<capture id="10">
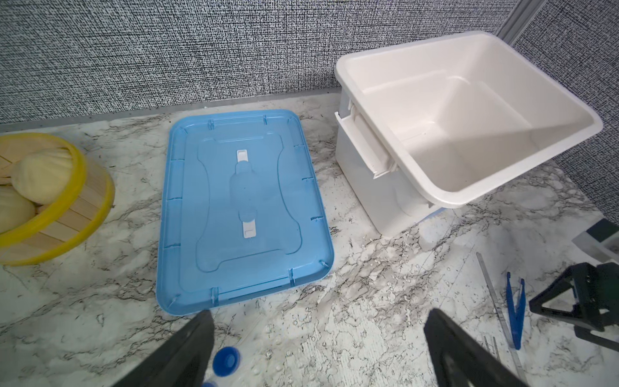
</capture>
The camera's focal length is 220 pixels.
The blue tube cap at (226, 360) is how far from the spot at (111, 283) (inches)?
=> 10.5
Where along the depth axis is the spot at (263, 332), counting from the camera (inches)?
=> 11.3
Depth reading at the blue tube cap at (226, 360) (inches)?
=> 5.6
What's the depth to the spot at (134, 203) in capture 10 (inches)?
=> 13.6
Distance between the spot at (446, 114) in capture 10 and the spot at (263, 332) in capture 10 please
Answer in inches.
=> 20.9
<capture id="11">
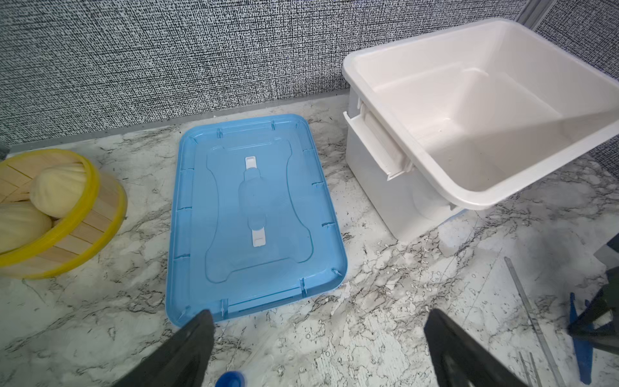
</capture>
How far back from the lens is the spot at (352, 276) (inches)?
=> 12.5
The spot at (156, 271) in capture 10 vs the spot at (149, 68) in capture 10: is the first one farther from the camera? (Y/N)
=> N
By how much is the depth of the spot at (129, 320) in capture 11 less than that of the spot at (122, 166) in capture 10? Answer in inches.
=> 3.7
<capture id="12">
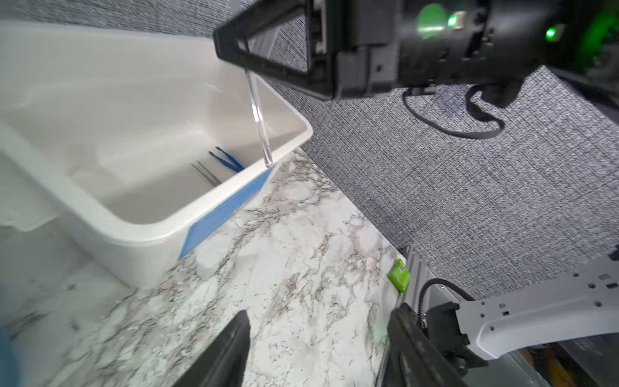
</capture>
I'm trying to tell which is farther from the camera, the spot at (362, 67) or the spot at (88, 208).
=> spot at (88, 208)
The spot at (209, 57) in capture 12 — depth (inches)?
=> 14.8
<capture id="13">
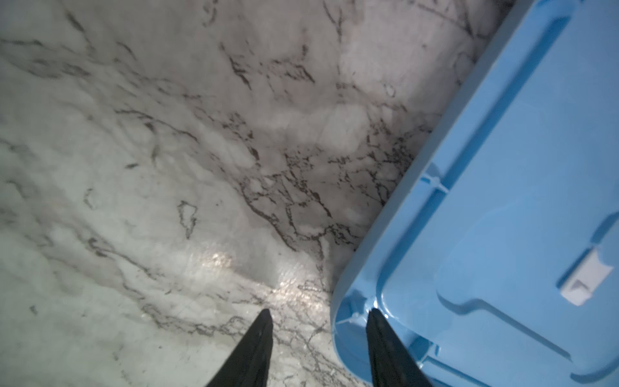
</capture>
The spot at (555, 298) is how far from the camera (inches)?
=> 4.7
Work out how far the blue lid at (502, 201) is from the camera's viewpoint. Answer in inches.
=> 3.9
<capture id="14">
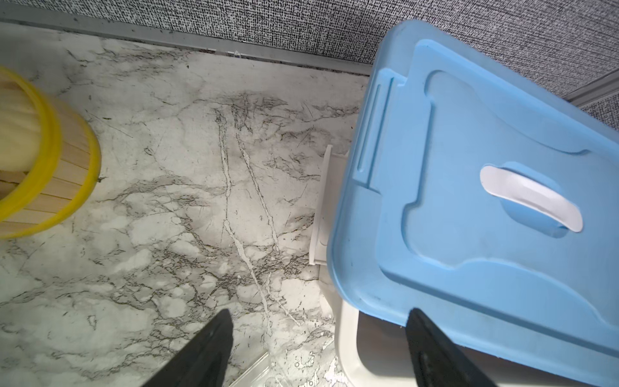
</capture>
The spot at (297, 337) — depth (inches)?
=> 11.6
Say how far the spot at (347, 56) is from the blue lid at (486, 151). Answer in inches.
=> 12.1
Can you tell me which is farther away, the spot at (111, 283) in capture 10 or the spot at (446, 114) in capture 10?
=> spot at (446, 114) in capture 10
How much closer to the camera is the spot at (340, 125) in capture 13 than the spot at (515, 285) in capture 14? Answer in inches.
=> 3.3
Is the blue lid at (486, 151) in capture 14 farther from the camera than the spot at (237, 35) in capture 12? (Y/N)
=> Y
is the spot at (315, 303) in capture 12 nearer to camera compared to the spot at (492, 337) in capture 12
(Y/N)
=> N
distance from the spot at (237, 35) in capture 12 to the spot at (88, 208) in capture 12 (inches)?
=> 5.8
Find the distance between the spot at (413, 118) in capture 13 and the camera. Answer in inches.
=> 3.6
